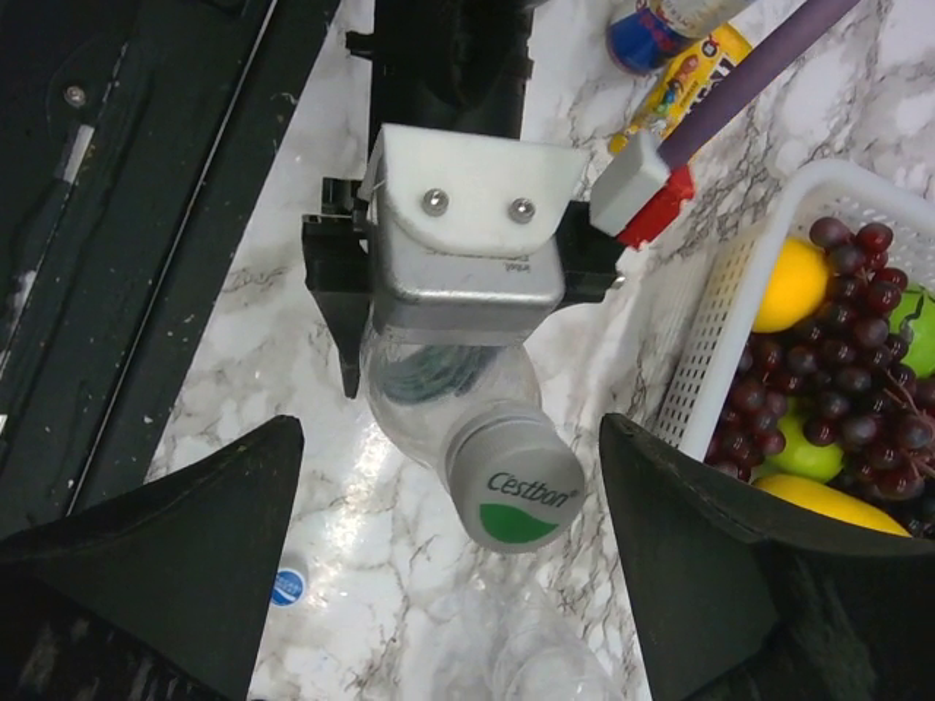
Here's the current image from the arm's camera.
With the white-green cap at (514, 473) as reference, camera depth of the yellow candy pack: farther.
the depth move for the bottle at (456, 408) to reach the yellow candy pack, relative to the camera, is farther
In this photo, the way the bottle must go, left or right, to reach the yellow candy pack is right.
To reach the yellow candy pack, the white-green cap at (514, 473) would have to move horizontally in the image, toward the right.
For the bottle versus the yellow candy pack in the camera frame, the vertical direction is down.
For the yellow candy pack versus the white-green cap at (514, 473) in the camera frame, the vertical direction is up.
